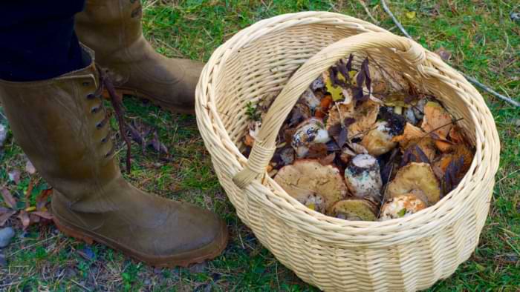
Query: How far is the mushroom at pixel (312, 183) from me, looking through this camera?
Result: 1.35m
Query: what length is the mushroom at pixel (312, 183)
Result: 0.12m
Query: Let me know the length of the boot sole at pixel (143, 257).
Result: 0.28m
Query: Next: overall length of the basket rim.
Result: 0.47m
